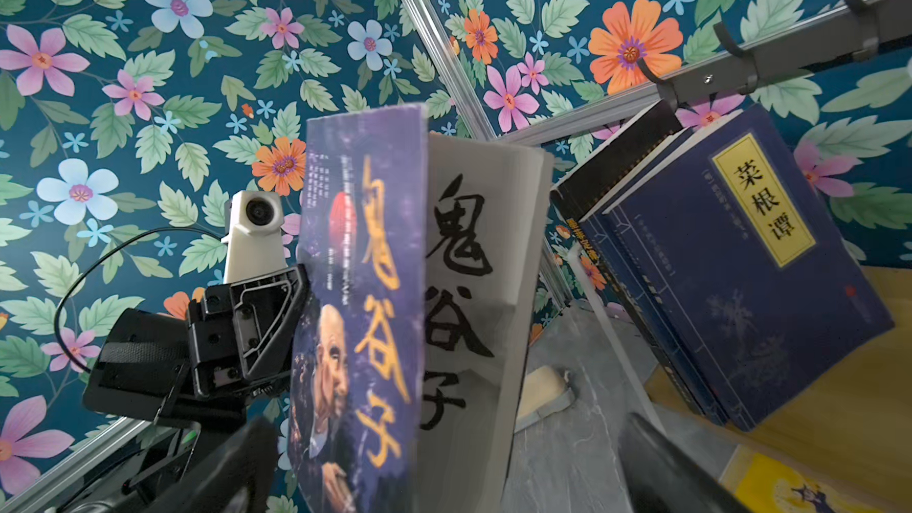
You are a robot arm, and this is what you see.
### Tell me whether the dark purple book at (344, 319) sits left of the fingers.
yes

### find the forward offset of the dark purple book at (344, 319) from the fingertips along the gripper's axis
~7.2 centimetres

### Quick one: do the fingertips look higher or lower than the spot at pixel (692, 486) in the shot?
higher

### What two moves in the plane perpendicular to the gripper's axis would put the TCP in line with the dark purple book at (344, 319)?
4.6 centimetres left; 2.3 centimetres down

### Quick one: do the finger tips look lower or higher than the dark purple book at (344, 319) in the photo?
lower

